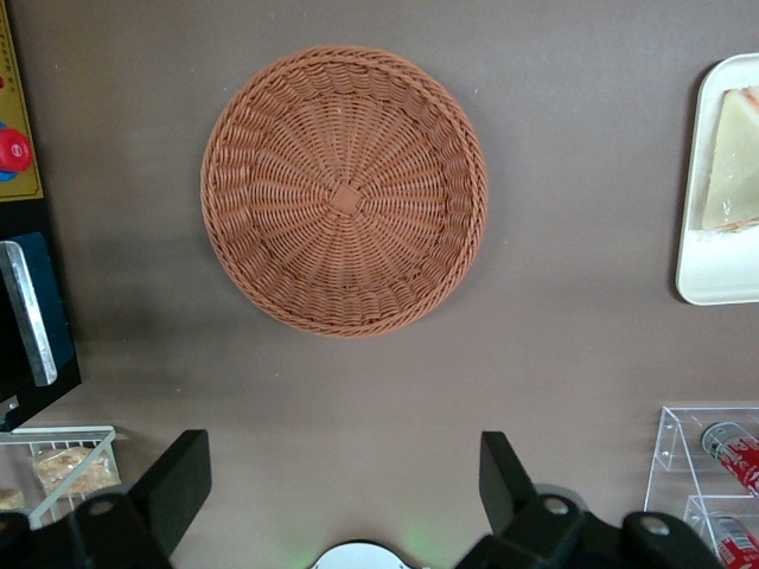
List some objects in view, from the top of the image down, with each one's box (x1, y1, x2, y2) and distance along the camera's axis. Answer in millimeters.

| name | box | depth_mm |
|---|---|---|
| black toaster oven | [0, 2, 81, 430] | 461 |
| round wicker basket | [202, 46, 487, 337] | 500 |
| white rectangular tray | [676, 53, 759, 305] | 524 |
| plastic wrapped bread | [703, 87, 759, 231] | 495 |
| clear acrylic rack | [644, 407, 759, 551] | 618 |
| white wire basket | [0, 426, 117, 529] | 617 |
| plastic wrapped bread | [33, 447, 121, 496] | 596 |

